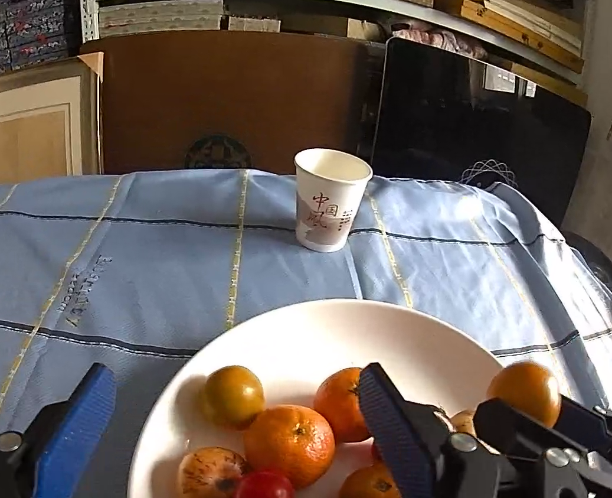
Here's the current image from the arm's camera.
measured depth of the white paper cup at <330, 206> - 328 millimetres.
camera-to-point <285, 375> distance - 227 millimetres.
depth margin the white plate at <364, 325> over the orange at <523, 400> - 135 millimetres.
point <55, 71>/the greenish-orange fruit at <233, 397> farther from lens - Point <55, 71>.
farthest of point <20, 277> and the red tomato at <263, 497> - Point <20, 277>.
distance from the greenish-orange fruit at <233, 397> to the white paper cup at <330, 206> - 199 millimetres.
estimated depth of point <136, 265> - 305 millimetres.
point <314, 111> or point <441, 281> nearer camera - Point <441, 281>.
